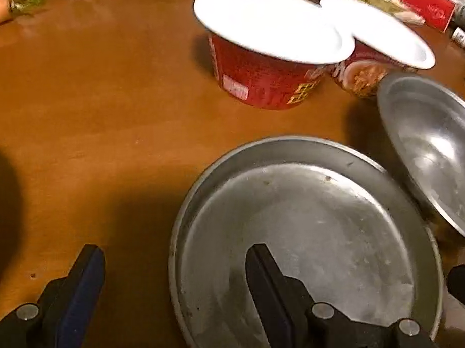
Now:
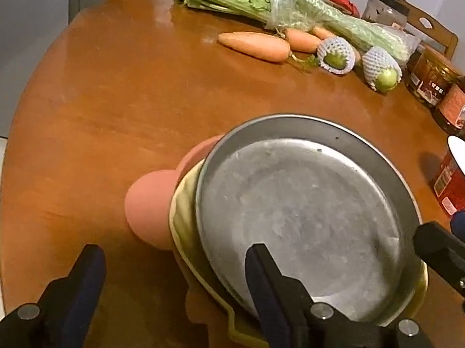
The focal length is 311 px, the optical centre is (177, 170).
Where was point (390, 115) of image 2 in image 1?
[163, 6]
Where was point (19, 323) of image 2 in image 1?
on the gripper
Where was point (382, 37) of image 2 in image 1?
out of view
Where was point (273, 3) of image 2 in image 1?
out of view
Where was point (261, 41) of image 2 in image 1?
out of view
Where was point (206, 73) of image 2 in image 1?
out of view
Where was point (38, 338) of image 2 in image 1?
on the gripper
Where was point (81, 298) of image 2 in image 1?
on the gripper
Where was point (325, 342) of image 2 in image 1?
on the gripper
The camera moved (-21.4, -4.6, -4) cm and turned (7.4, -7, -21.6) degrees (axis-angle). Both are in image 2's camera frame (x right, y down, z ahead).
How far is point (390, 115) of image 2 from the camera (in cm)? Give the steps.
Same point in image 1: (163, 6)
Lens distortion: too large to triangulate
Depth ≈ 35.1 cm
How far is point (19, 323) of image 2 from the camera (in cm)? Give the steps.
Same point in image 1: it moves with the camera, so can't triangulate
Depth ≈ 6.9 cm
